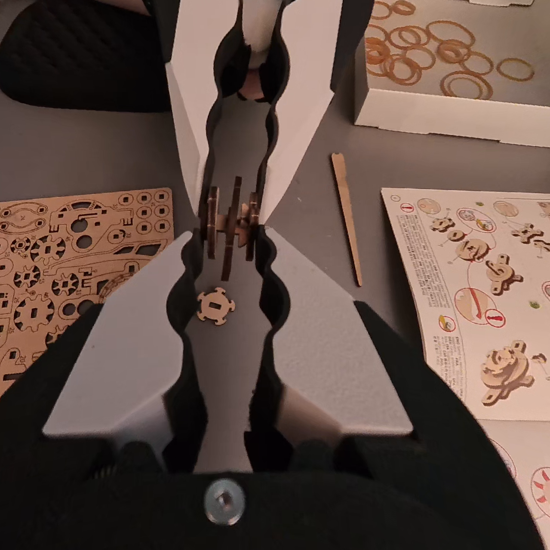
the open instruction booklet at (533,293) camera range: 220 mm.
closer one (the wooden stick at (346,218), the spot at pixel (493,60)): The wooden stick at (346,218).
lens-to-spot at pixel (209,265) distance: 219 mm.
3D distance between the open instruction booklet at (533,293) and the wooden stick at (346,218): 111 mm.
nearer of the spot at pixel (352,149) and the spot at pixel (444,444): The spot at pixel (444,444).
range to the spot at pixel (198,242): 126 mm.
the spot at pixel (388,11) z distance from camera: 338 mm.
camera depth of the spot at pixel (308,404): 70 mm.
